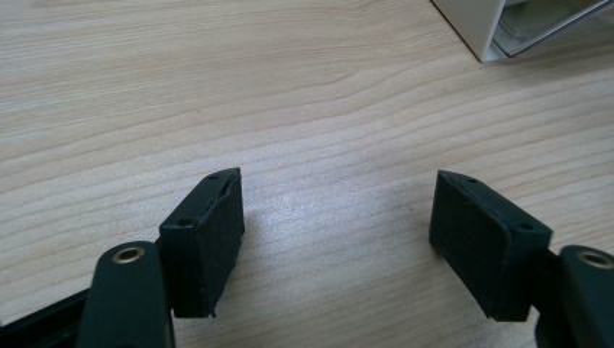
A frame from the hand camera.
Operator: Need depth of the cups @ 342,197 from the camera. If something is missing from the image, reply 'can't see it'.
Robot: can't see it
